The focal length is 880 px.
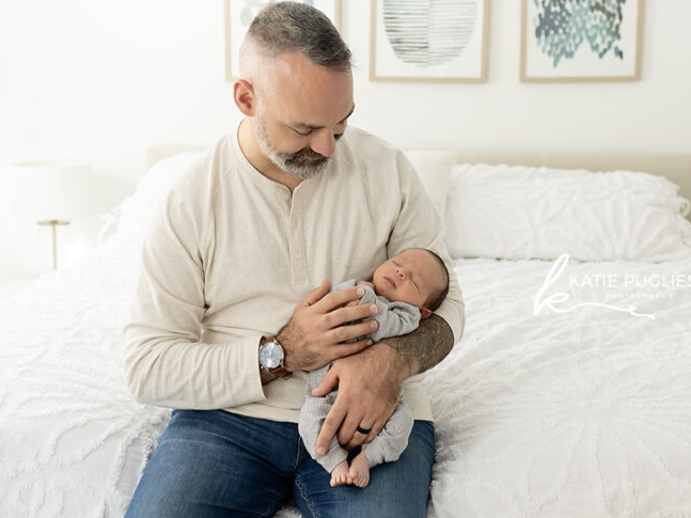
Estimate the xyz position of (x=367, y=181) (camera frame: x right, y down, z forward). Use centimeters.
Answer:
(4, -14, 154)

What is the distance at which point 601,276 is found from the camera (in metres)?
2.52

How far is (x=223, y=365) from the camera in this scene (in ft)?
4.58

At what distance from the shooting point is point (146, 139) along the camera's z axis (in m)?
3.41

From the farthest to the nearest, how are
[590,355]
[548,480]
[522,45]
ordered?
[522,45] → [590,355] → [548,480]

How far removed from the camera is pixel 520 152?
3.25 meters

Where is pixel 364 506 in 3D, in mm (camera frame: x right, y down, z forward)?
(27, 352, 1249)

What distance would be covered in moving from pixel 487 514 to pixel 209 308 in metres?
0.57

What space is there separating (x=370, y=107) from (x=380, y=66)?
0.16 meters

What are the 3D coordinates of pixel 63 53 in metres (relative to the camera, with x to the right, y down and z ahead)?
(-1.09, -0.79, 3.38)

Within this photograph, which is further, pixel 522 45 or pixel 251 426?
pixel 522 45

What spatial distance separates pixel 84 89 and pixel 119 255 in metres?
1.03

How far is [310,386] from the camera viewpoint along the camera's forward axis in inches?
54.9

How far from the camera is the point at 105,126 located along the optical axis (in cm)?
342

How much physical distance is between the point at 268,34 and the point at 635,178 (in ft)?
6.26

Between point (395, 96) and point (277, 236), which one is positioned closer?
point (277, 236)

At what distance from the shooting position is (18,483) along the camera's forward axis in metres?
1.35

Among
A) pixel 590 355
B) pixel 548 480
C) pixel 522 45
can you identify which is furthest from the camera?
pixel 522 45

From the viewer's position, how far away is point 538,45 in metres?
3.22

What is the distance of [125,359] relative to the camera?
1.42 meters

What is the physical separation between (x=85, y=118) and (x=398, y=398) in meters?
2.44

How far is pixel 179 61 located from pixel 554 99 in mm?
1426

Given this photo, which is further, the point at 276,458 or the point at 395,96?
the point at 395,96
